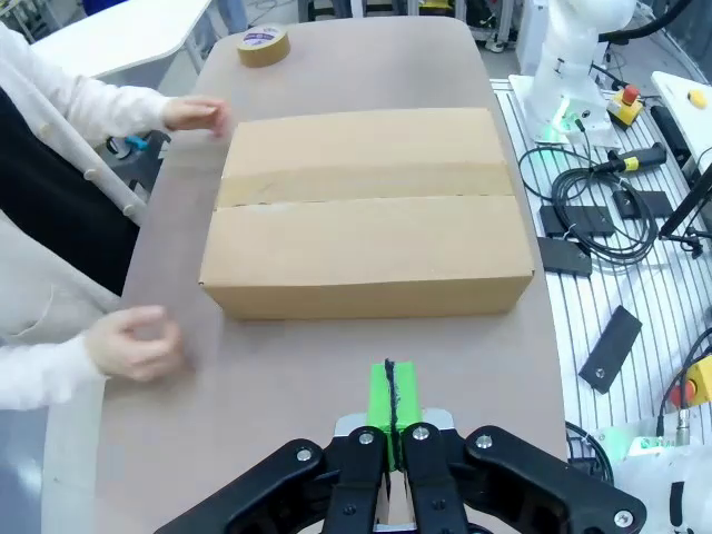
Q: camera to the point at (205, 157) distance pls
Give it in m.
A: 0.638m
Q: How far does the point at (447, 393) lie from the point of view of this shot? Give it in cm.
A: 43.7cm
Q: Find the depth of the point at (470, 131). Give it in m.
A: 0.473m
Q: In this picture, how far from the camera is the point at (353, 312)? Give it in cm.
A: 46.6cm
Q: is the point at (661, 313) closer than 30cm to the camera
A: Nope
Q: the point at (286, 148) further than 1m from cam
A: Nope
